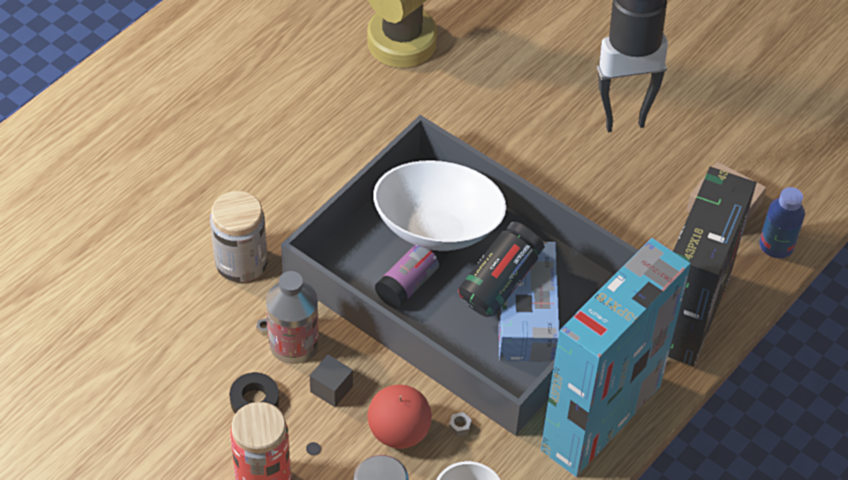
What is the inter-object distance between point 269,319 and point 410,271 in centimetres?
21.4

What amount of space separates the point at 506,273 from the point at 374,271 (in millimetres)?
210

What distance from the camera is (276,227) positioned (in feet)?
8.302

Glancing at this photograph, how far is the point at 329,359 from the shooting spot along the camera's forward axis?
2.352 metres

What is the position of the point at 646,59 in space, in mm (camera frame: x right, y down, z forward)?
(291, -236, 2352)

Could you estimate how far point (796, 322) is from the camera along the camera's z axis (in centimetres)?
342.1

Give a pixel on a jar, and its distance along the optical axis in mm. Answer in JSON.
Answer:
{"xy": [260, 443], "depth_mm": 2153}

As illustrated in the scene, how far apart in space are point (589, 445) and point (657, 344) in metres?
0.153

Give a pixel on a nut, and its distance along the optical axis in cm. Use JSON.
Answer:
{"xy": [460, 418], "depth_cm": 234.2}

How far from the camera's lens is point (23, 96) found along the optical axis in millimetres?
3707

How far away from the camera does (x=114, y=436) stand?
2.320m

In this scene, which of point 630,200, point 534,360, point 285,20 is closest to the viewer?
point 534,360

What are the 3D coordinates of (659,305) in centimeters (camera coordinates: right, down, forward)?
(28.2, 7.9, 216.0)

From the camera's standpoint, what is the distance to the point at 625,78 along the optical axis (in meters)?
2.719

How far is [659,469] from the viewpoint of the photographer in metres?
3.220

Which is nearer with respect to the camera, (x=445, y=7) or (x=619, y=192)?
(x=619, y=192)

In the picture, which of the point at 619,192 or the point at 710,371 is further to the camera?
the point at 619,192

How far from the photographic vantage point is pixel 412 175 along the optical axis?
2.511 metres

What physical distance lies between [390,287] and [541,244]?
21.0 centimetres
